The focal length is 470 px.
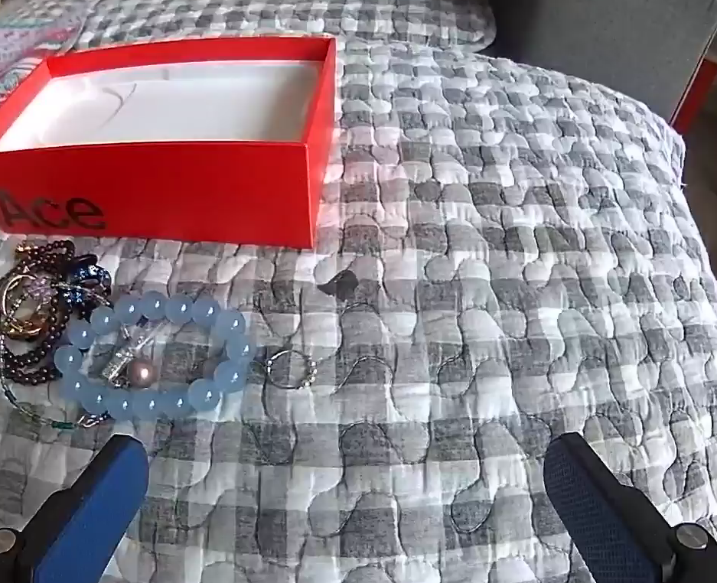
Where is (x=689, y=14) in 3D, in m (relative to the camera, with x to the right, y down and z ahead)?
(0.287, -0.242, 0.278)

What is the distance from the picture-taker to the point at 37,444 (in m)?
0.14

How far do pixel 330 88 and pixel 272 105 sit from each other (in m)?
0.03

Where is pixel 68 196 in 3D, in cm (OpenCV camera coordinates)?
(-13.3, -4.5, 18.4)

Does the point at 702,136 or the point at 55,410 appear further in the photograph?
the point at 702,136

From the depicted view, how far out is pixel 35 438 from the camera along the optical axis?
0.15m

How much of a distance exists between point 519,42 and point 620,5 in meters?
0.10

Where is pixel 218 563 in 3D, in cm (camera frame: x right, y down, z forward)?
(-4.5, 8.8, 12.9)

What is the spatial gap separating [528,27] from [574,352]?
305 mm

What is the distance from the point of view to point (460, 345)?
0.18 metres

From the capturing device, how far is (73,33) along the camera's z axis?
15.21 inches

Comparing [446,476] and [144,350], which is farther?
[144,350]

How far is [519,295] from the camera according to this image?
7.72 inches

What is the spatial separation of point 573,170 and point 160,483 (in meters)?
0.26

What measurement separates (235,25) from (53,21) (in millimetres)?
379

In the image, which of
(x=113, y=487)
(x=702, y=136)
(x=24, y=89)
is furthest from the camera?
(x=702, y=136)

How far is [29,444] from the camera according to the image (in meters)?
0.14

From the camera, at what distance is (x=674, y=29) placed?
296mm

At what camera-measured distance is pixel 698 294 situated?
20.7 cm

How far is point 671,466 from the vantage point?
0.502 feet

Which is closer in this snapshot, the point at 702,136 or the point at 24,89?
the point at 24,89

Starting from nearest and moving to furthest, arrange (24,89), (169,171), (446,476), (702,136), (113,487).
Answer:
(113,487) < (446,476) < (169,171) < (24,89) < (702,136)
